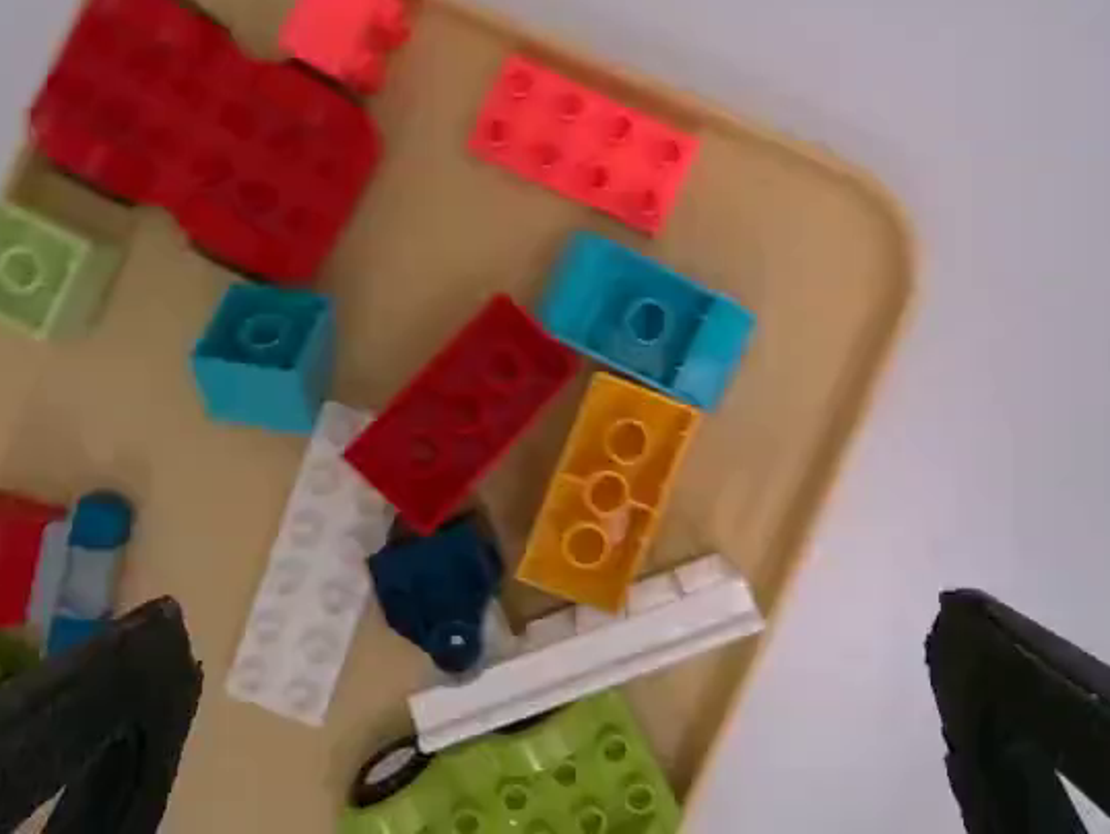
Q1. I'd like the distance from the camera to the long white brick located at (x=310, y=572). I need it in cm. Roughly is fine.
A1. Close to 25 cm.

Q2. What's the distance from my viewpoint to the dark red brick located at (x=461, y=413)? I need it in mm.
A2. I'd say 226 mm.

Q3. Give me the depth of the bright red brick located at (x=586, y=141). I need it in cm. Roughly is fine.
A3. Its depth is about 24 cm.

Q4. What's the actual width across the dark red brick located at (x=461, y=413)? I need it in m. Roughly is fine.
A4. About 0.03 m, judging by the image.

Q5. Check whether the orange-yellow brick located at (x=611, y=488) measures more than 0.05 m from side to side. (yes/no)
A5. No.

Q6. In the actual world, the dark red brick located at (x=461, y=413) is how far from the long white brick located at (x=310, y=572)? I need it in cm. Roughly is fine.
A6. About 7 cm.

